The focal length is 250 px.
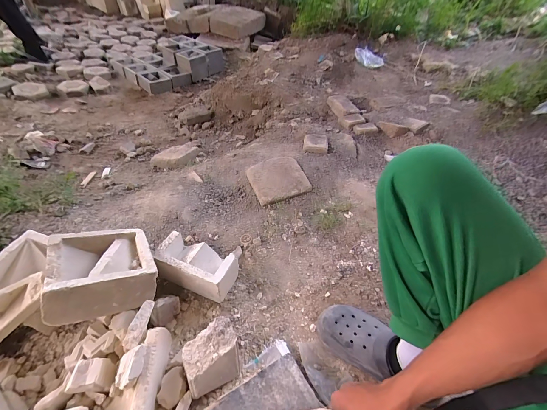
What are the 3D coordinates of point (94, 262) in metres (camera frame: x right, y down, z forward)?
(-0.434, 0.139, 0.613)

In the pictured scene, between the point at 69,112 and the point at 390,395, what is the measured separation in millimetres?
2220

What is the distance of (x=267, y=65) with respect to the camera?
167.9 centimetres

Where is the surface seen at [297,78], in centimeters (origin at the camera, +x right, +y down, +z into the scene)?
(15.3, -80.3, 161.0)

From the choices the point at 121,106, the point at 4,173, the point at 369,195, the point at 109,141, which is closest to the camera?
the point at 369,195

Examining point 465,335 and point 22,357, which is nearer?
point 465,335

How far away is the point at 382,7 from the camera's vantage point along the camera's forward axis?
2.180 metres

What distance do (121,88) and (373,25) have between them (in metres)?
2.071

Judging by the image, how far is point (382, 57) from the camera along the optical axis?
6.381 ft

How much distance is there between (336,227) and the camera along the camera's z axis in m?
0.836

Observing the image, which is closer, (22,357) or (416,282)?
(416,282)

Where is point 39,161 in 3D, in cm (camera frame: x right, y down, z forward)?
(-124.4, -22.9, 134.8)

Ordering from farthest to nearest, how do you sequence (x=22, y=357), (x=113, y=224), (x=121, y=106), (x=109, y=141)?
1. (x=121, y=106)
2. (x=109, y=141)
3. (x=113, y=224)
4. (x=22, y=357)

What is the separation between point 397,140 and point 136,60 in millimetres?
2124

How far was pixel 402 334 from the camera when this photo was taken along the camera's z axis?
1.530 feet

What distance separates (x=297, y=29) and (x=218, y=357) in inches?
89.08

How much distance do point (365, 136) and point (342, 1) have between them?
1685 mm

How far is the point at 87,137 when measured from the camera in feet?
5.067

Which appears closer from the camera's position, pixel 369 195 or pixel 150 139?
pixel 369 195

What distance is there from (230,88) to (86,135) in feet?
3.062

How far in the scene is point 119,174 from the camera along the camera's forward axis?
1295 millimetres

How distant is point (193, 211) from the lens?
34.43 inches

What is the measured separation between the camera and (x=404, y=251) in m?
0.379
